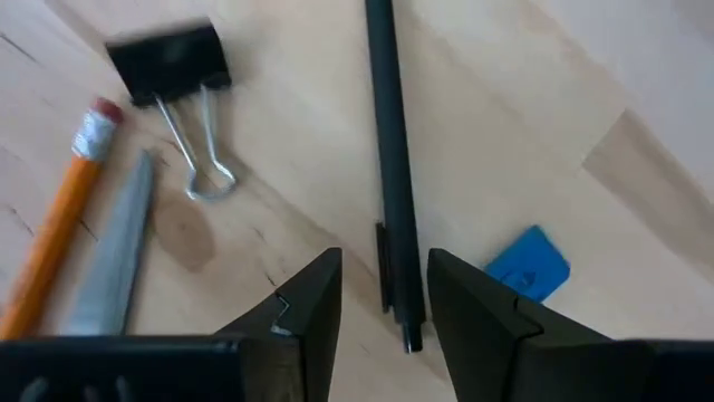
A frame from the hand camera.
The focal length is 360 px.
Which way must the camera pan, right or left, for the pencil seen at (56, 228) to arrive at the middle of the frame? Answer: Left.
If the pen seen at (388, 156) and the pencil seen at (56, 228) swapped places, which one would move rightward in the picture, the pen seen at (388, 156) or the pencil seen at (56, 228)? Answer: The pencil.
